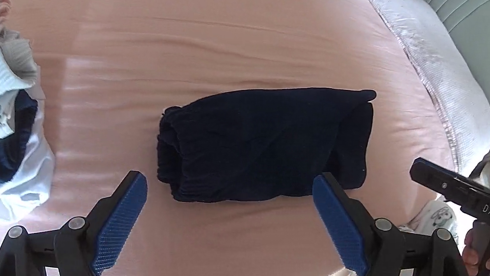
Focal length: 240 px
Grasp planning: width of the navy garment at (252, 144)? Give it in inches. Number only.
4.1
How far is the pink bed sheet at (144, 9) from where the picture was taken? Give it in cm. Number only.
30.9
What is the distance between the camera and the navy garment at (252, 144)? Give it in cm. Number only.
20.9
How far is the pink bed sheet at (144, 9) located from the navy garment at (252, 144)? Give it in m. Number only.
0.245
